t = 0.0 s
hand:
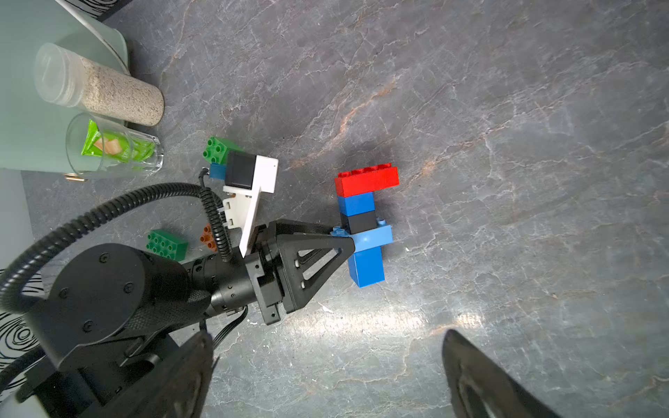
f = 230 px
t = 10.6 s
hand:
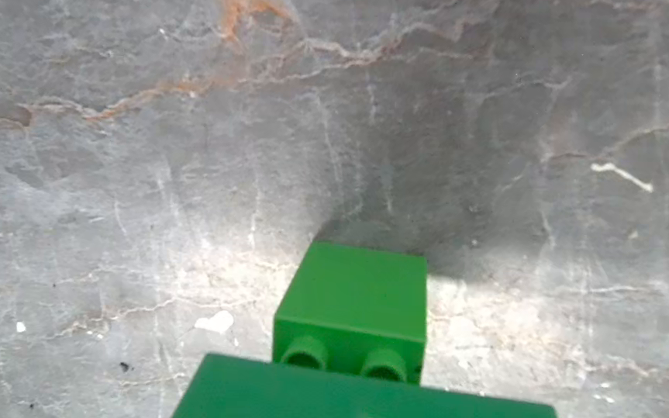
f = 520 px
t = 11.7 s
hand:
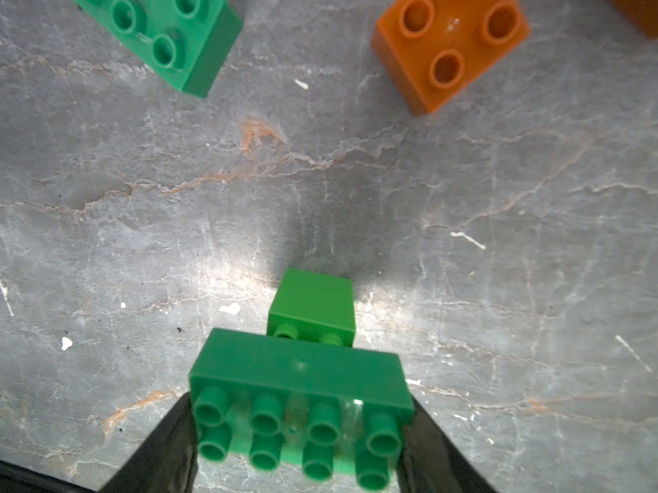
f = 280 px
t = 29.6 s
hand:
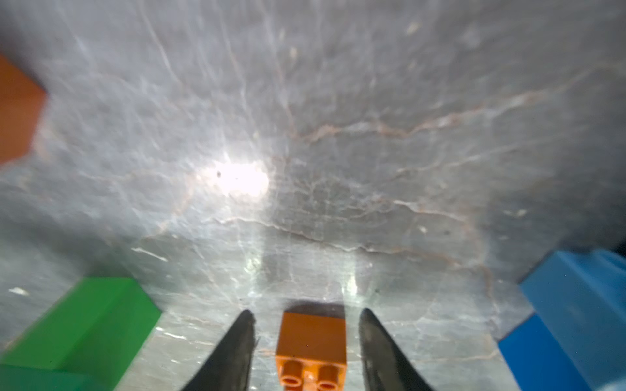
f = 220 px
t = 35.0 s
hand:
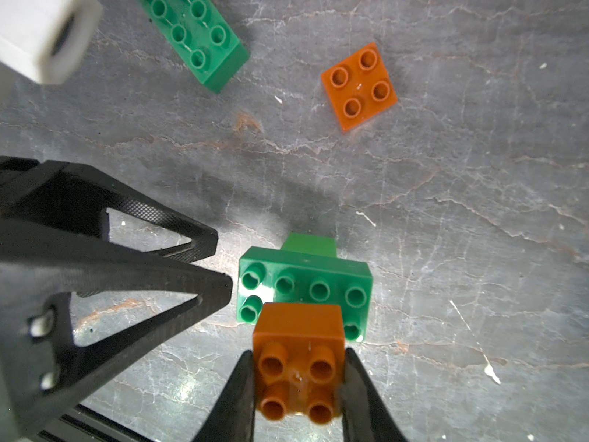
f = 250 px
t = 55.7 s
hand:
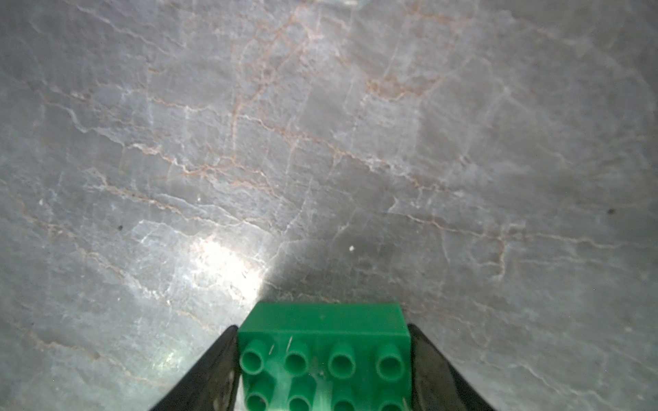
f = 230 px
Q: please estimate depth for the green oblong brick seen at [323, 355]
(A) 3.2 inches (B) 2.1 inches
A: (A) 3.2 inches
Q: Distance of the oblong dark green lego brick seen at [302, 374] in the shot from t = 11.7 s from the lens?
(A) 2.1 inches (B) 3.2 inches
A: (B) 3.2 inches
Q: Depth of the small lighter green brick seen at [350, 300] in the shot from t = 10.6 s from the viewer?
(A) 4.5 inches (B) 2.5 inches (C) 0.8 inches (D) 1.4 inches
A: (A) 4.5 inches
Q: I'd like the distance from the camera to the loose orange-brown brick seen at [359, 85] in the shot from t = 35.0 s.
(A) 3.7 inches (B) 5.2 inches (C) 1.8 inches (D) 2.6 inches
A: (B) 5.2 inches
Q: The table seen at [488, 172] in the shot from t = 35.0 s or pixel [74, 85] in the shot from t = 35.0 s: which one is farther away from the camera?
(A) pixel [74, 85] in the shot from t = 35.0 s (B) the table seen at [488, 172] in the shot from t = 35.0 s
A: (A) pixel [74, 85] in the shot from t = 35.0 s
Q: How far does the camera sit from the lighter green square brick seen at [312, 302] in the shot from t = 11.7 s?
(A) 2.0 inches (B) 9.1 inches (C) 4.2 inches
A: (C) 4.2 inches
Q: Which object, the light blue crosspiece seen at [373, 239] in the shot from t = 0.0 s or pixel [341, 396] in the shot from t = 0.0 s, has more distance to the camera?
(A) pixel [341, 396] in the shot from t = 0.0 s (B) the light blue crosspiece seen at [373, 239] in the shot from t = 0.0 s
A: (A) pixel [341, 396] in the shot from t = 0.0 s
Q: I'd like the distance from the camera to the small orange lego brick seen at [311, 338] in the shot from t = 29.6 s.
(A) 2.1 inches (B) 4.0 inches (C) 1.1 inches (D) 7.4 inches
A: (B) 4.0 inches
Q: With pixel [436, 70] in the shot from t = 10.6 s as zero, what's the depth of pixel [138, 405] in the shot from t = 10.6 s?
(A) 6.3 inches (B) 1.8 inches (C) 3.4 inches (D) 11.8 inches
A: (B) 1.8 inches
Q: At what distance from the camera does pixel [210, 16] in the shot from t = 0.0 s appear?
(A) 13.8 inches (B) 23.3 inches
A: (A) 13.8 inches
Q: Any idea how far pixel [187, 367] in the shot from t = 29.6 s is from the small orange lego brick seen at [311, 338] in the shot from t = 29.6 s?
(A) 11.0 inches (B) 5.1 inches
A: (B) 5.1 inches
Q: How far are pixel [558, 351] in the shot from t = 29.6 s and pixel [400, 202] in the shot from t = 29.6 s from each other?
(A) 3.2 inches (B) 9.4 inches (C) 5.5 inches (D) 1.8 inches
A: (A) 3.2 inches
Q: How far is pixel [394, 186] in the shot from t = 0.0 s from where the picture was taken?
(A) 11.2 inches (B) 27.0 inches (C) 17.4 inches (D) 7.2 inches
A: (A) 11.2 inches
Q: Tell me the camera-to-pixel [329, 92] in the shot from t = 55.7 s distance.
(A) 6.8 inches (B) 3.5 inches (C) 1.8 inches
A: (B) 3.5 inches
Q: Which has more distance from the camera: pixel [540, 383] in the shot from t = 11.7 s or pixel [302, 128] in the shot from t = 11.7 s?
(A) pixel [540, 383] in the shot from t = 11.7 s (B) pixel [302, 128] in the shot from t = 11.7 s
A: (A) pixel [540, 383] in the shot from t = 11.7 s
